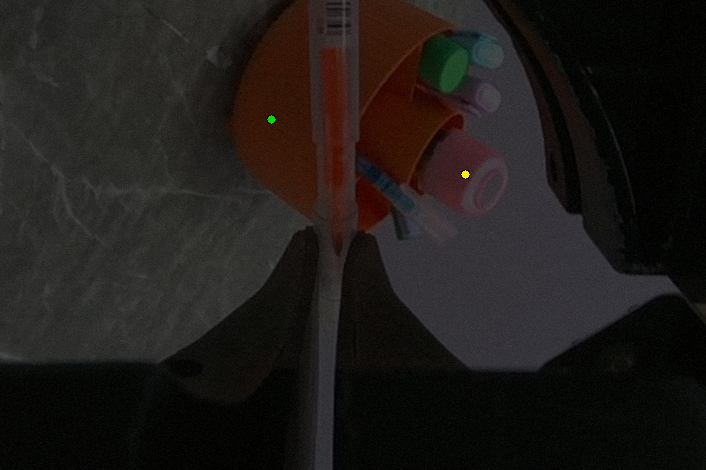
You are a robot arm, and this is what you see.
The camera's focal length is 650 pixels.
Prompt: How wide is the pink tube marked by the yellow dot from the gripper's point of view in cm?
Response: 5.0 cm

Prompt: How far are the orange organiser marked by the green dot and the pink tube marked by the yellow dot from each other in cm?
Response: 11.3 cm

